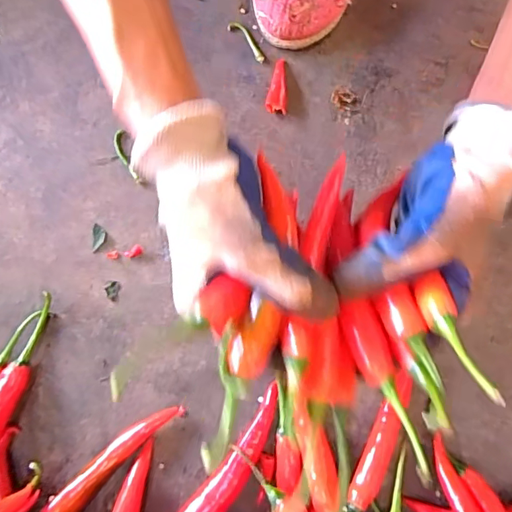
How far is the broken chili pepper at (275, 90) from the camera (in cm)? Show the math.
Opposite edges: (277, 59), (277, 115)
Real size ≈ 4.9 cm
Size in pixels = 115 - 59 = 56 px
Focal length ≈ 470 px
Distance = focal length * real size / size in pixels = 470 * 4.9 / 56 = 41.1 cm
